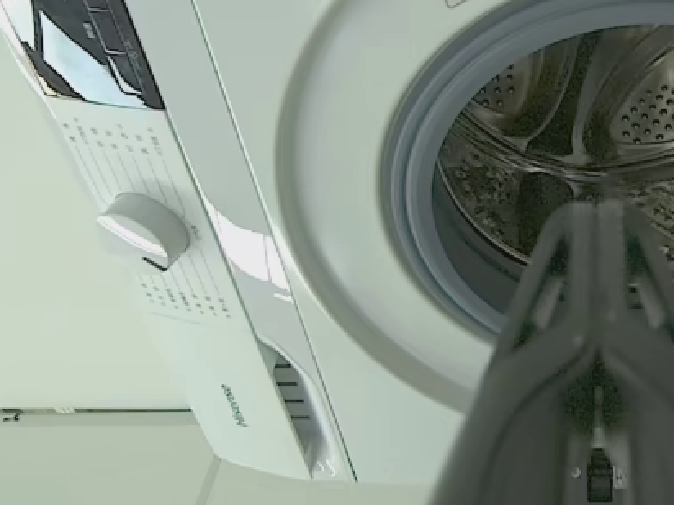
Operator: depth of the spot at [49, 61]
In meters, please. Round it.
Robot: I'd estimate 0.54 m.
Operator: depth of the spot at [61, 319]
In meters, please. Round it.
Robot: I'd estimate 1.92 m.
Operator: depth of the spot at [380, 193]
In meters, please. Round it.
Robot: I'd estimate 0.54 m.
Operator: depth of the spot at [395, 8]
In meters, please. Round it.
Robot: I'd estimate 0.44 m.
